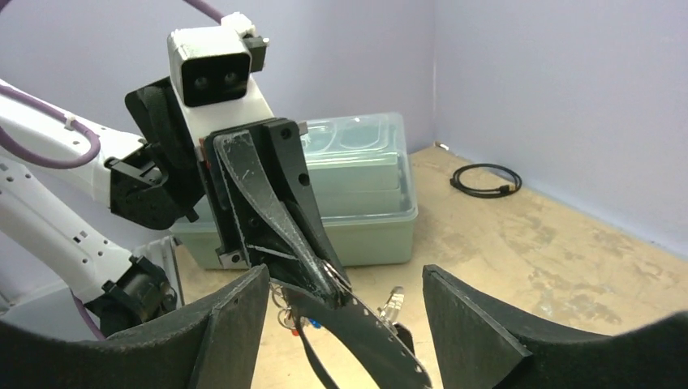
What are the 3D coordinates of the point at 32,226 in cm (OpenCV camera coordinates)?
(-35.5, 3.0, 38.9)

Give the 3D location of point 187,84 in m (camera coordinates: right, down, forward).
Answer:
(-0.096, -0.067, 0.204)

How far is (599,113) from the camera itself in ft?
2.003

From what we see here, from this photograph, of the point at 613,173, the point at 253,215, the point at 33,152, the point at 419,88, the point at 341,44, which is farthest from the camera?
the point at 419,88

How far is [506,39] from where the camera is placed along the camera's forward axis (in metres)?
0.719

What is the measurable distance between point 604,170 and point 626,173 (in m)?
0.037

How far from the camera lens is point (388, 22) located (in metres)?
0.817

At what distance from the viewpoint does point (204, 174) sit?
231 mm

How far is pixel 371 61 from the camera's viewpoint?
0.839 m

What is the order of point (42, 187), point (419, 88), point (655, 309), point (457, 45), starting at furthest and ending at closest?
point (419, 88), point (457, 45), point (655, 309), point (42, 187)

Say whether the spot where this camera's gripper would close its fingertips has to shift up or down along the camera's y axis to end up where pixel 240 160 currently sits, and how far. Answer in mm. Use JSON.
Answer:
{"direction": "up", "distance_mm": 50}

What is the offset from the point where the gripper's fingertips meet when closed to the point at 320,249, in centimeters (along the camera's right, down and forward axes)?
(-1.7, 0.4, 6.7)

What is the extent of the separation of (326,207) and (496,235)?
0.324 meters

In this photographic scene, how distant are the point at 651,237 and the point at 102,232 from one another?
1.029 meters

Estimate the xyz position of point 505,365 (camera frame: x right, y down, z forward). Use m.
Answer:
(0.031, 0.033, 0.070)

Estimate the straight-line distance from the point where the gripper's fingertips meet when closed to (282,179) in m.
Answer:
0.099

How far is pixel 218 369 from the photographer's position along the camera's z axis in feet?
0.289

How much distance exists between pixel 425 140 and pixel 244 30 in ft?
2.817

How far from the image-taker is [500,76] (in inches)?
30.04

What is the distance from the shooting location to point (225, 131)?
22.3cm

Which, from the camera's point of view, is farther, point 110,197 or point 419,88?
point 419,88

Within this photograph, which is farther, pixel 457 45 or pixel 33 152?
pixel 457 45

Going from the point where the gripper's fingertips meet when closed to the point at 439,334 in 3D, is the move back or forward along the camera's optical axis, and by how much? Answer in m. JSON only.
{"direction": "back", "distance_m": 0.029}

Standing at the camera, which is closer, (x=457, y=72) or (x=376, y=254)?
(x=376, y=254)

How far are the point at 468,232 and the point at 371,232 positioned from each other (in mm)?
216

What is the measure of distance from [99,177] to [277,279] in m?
0.209

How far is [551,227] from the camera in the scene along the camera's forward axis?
646mm
